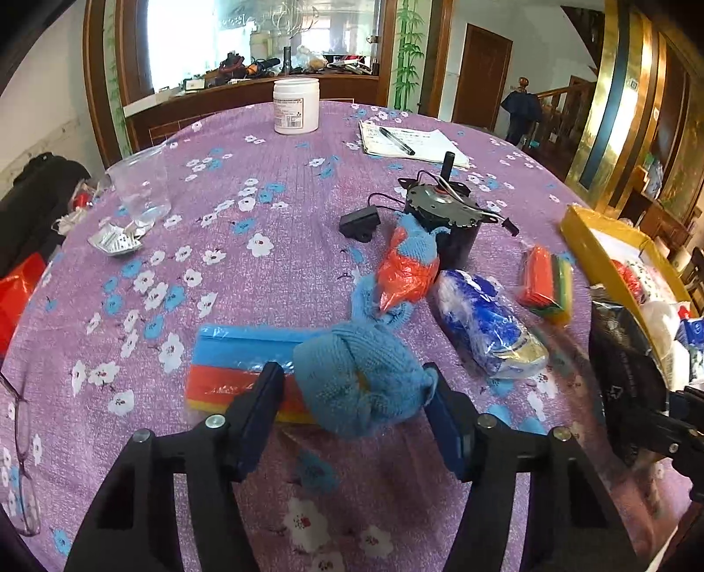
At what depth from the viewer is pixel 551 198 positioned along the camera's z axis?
350mm

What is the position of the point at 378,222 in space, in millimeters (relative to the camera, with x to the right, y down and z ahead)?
(22, -60, 213)

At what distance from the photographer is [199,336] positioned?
0.129 metres

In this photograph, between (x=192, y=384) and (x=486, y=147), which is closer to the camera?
(x=192, y=384)

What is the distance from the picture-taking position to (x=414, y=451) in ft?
0.373

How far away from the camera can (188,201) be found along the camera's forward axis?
26.0 centimetres

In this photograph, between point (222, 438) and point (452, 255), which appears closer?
point (222, 438)

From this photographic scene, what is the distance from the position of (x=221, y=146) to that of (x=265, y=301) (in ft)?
1.260

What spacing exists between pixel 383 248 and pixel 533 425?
169 millimetres

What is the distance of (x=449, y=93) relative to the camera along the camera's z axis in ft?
11.255

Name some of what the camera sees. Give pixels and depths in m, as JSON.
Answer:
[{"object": "plastic cup", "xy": [141, 189], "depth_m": 0.211}, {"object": "black motor", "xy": [445, 211], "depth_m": 0.165}, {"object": "white jar", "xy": [296, 106], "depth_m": 0.381}, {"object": "rolled blue knitted sock", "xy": [359, 385], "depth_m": 0.095}, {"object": "coloured sponge pack", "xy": [546, 284], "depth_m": 0.178}, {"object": "blue-white bag", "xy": [489, 330], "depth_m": 0.129}]

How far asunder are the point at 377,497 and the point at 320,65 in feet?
4.359

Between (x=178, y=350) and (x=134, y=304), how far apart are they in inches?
2.79

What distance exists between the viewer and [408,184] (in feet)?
0.595

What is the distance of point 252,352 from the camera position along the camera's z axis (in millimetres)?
125

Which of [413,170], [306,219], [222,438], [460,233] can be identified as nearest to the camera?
[222,438]

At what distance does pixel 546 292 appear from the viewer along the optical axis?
0.172 metres

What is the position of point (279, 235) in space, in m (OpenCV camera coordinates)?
(-0.060, -0.051, 0.218)
